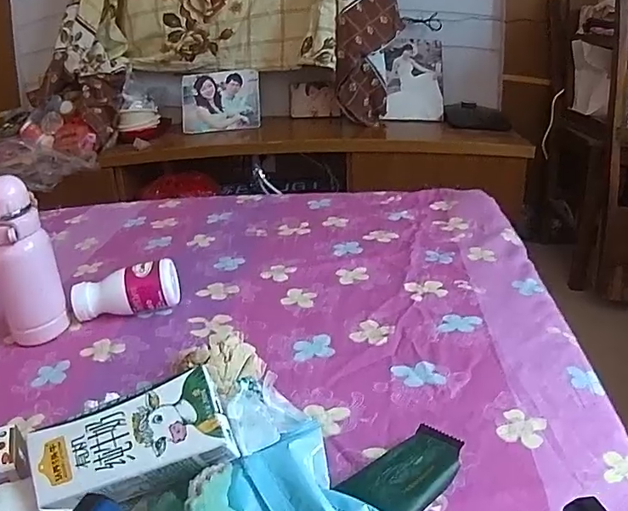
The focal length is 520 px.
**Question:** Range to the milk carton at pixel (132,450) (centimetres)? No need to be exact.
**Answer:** 25 centimetres

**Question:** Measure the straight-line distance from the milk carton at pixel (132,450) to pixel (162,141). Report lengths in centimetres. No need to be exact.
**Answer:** 145 centimetres

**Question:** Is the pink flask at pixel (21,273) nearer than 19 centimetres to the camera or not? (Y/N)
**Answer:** N

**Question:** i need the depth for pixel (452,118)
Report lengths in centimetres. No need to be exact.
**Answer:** 163 centimetres

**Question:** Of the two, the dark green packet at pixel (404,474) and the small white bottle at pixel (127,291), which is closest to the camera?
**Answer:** The dark green packet

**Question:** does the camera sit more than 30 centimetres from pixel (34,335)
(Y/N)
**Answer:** Y

